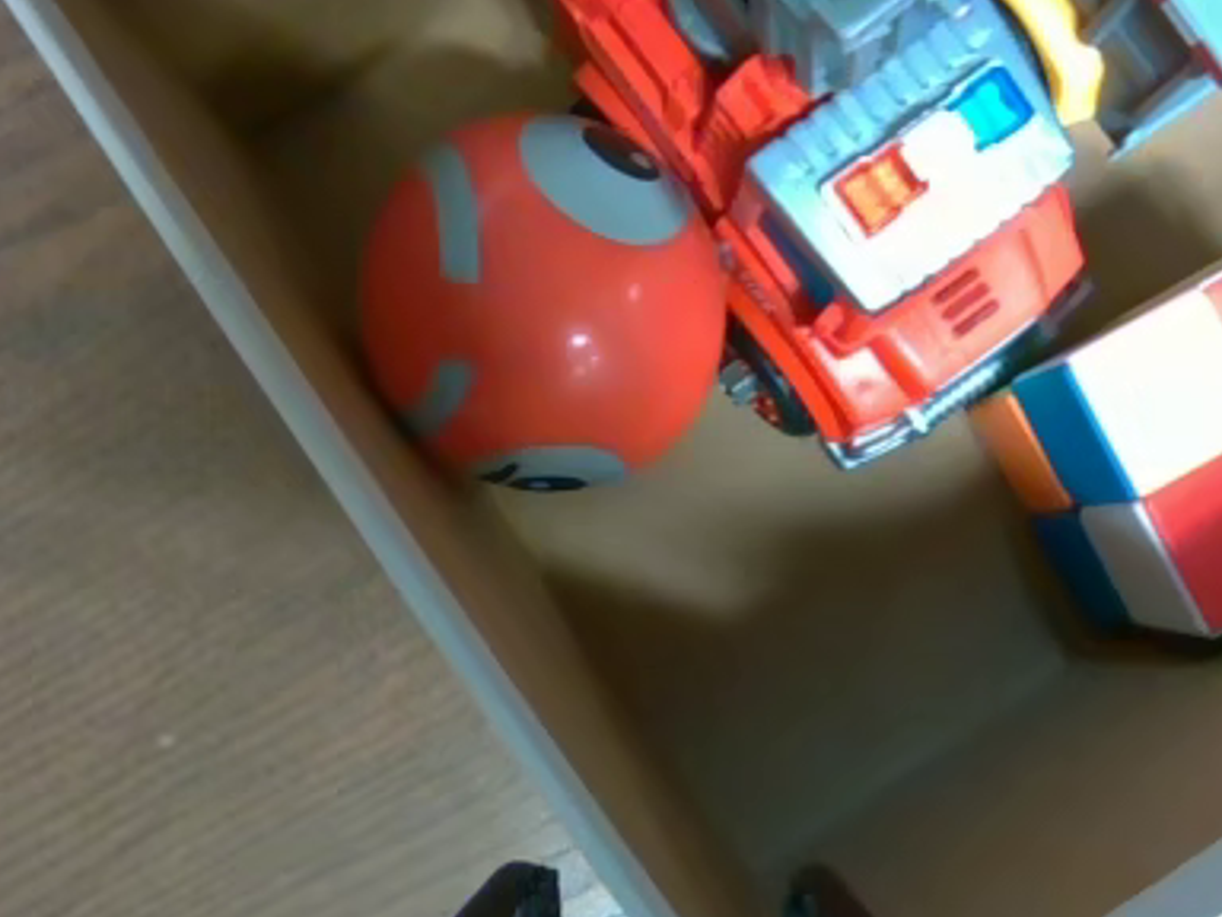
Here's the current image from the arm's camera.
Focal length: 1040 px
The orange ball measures 0.053 m across.
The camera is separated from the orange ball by 0.140 m.
